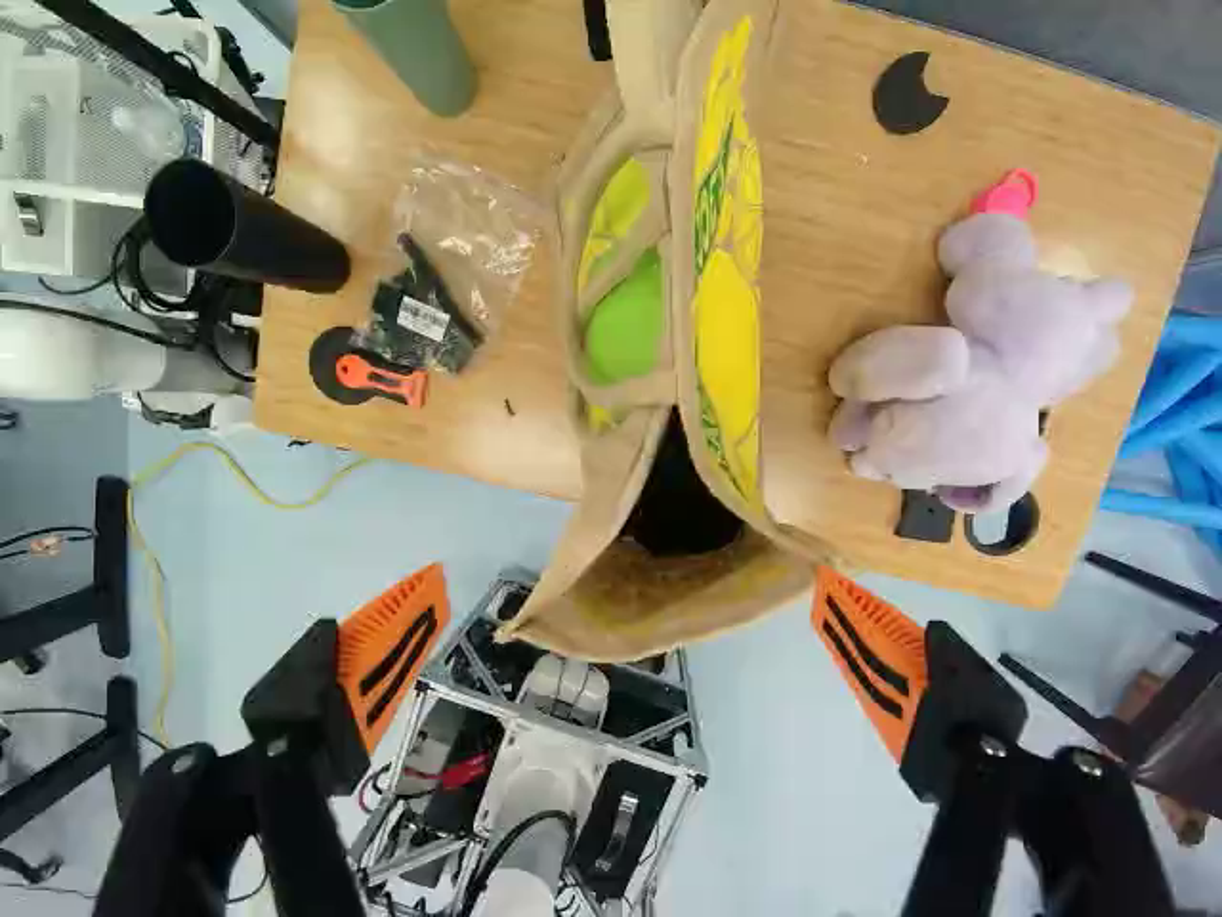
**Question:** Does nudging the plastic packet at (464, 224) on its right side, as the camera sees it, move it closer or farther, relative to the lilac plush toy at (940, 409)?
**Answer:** farther

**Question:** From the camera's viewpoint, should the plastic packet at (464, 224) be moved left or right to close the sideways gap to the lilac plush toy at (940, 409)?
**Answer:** right

